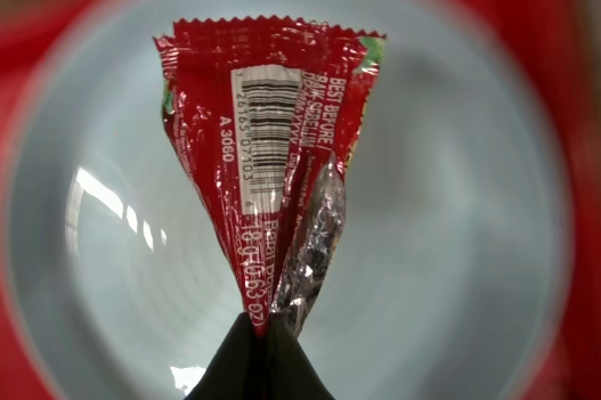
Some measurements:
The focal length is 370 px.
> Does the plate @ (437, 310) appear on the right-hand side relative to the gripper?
Yes
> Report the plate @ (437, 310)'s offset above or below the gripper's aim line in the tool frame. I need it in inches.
Down: 0.9 inches
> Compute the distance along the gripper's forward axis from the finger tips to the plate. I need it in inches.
1.3 inches
